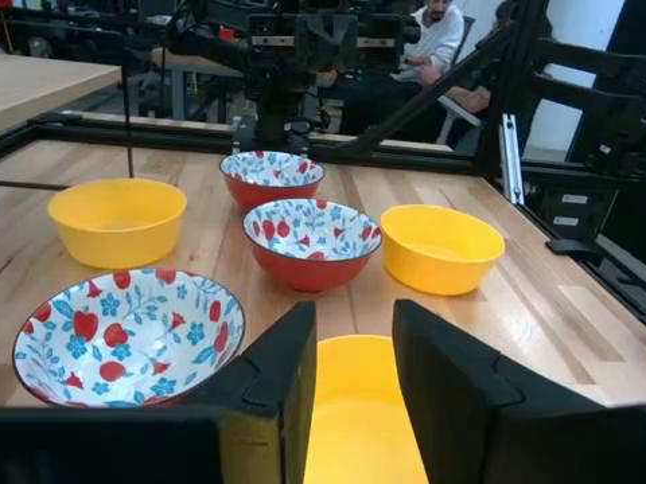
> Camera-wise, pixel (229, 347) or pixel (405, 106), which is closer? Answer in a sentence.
Pixel (229, 347) is the nearer one.
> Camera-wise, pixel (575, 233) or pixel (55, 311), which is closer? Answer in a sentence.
Pixel (55, 311) is the nearer one.
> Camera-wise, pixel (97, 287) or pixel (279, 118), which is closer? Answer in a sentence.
Pixel (97, 287) is the nearer one.
